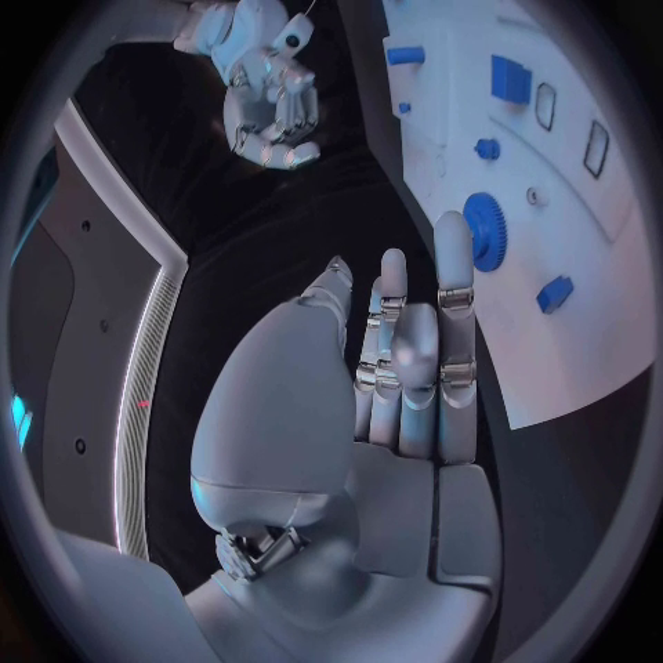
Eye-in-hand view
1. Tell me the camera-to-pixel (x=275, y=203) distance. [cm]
~115.5 cm
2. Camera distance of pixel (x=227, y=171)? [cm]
~93.2 cm
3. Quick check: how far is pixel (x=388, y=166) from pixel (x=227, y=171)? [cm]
~109.2 cm
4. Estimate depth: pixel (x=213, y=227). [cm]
~128.6 cm
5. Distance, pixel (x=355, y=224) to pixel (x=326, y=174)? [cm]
~54.9 cm
